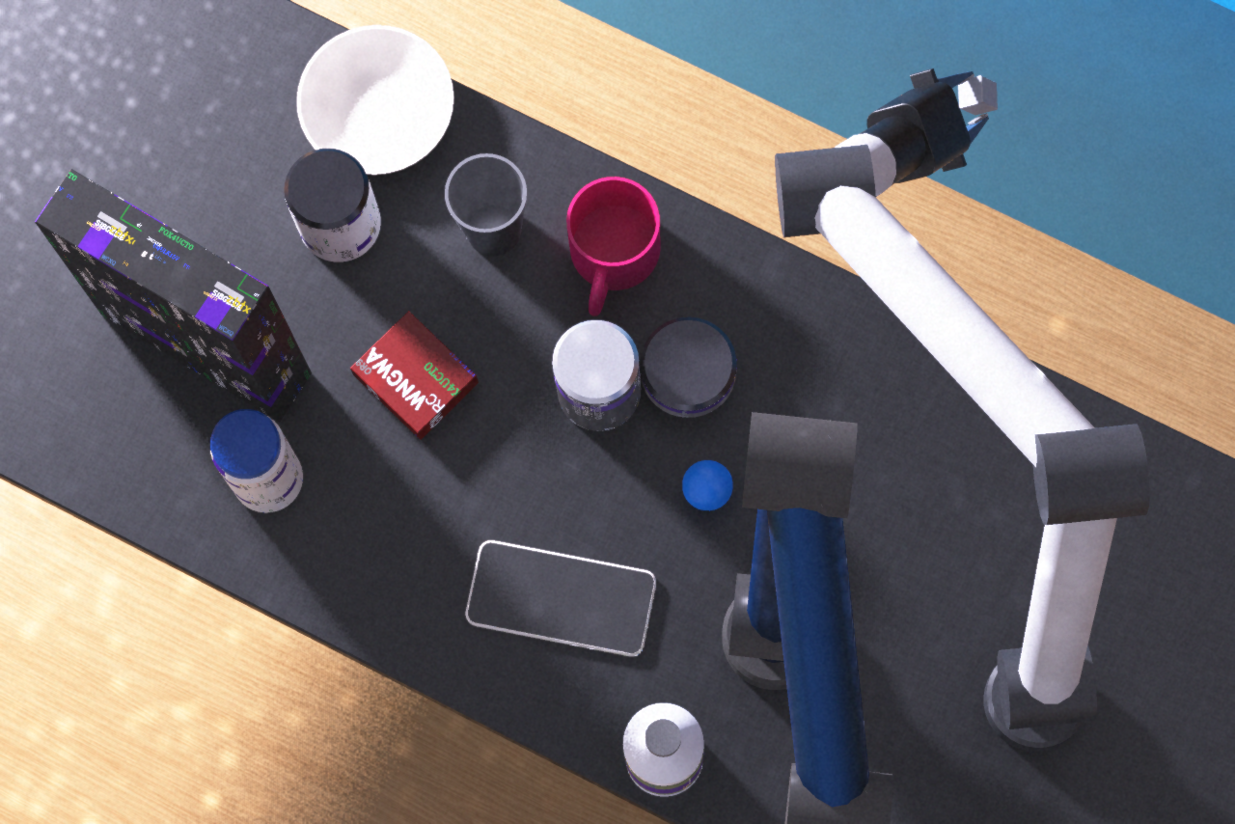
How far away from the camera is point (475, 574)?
104.21 inches

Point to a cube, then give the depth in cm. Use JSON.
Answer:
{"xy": [977, 96], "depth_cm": 255.6}

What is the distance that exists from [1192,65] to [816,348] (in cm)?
42.9

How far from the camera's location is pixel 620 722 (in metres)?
2.622

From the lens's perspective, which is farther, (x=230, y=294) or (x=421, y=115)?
(x=421, y=115)

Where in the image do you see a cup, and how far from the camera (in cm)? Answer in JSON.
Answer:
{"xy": [487, 202], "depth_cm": 272.2}

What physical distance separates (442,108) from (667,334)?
29.7 centimetres

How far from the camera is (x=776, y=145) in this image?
3.385 m

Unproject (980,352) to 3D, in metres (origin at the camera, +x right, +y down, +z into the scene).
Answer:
(0.266, -0.044, 2.220)

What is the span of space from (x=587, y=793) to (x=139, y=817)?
0.478 m

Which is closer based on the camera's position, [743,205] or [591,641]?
[591,641]

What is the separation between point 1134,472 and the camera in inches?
84.10

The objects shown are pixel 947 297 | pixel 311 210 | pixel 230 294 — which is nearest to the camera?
pixel 947 297

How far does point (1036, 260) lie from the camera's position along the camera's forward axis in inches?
131.75

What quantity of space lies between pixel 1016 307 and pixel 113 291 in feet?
3.841

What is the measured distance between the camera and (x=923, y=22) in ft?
9.695

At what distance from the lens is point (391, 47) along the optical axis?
9.033ft

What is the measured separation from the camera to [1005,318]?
3332 mm

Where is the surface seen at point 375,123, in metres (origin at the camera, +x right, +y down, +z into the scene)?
(-0.219, -0.262, 2.750)
